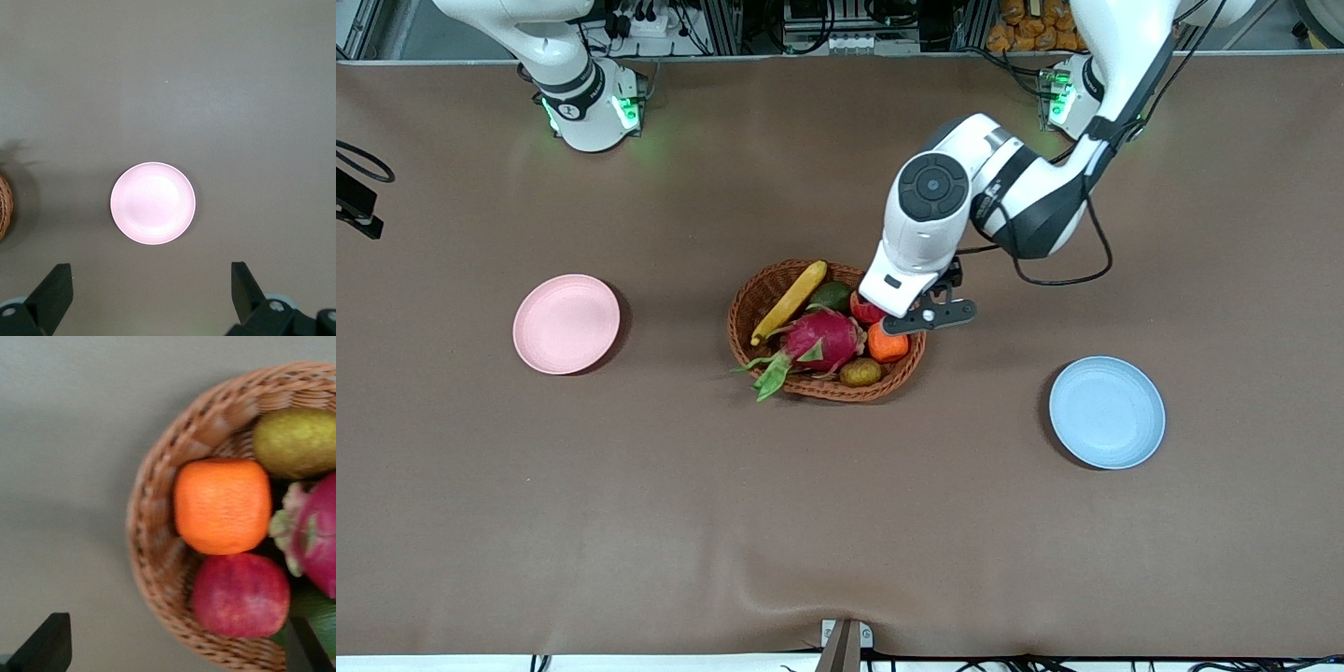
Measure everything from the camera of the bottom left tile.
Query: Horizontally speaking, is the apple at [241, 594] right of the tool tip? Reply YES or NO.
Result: YES.
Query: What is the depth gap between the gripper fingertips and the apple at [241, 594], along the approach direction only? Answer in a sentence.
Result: Along the gripper's pointing direction, the apple at [241, 594] lies ahead of the fingertips by 8.6 cm.
